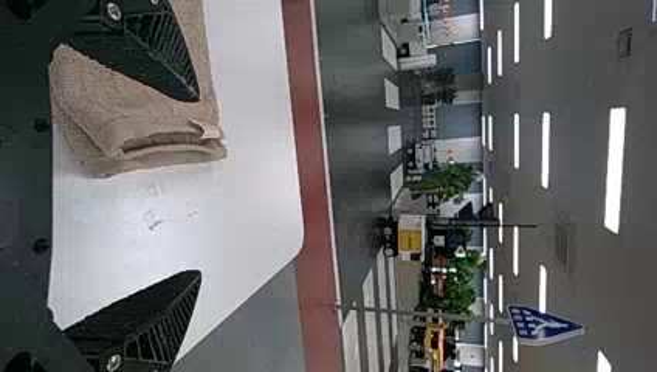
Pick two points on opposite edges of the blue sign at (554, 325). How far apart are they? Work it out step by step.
Physical span ≈ 49.5 cm
Endpoints: (513, 325), (581, 325)
Span in pixels = 581 - 513 = 68 px
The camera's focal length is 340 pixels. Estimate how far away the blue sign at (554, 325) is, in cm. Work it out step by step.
Distance from the camera = focal length · physical span / span in pixels = 340 · 49.5 / 68 = 247.5 cm
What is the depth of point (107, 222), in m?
0.266
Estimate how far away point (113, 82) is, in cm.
24.4
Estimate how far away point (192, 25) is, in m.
0.339
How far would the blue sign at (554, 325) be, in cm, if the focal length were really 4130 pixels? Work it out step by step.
Distance from the camera = focal length · physical span / span in pixels = 4130 · 49.5 / 68 = 3006.4 cm
